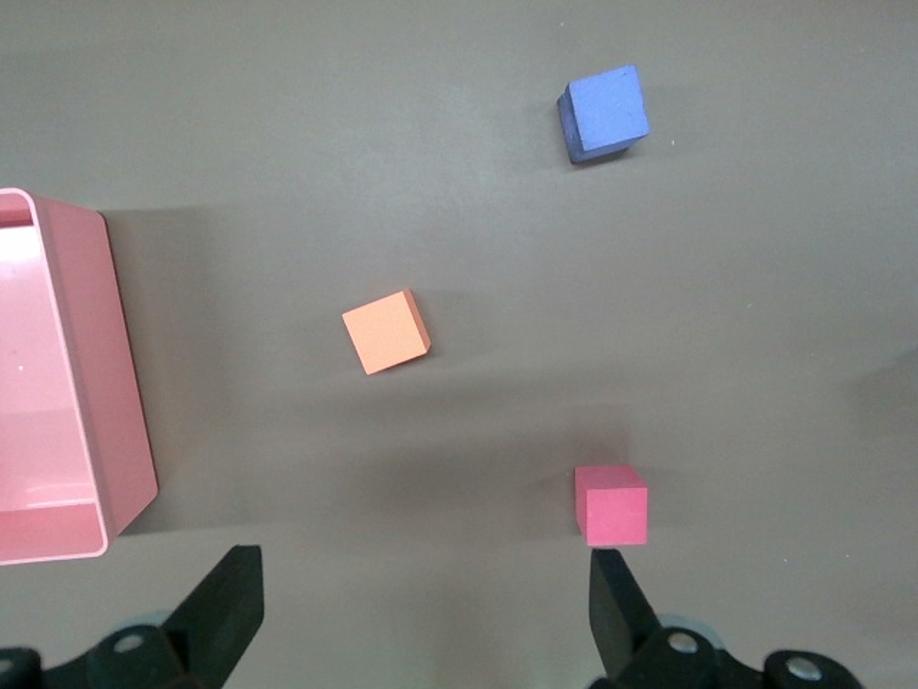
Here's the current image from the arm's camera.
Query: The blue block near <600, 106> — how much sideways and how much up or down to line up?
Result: right: 5.0 inches and up: 9.5 inches
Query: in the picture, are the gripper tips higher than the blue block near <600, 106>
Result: no
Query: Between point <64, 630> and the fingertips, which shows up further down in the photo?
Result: point <64, 630>
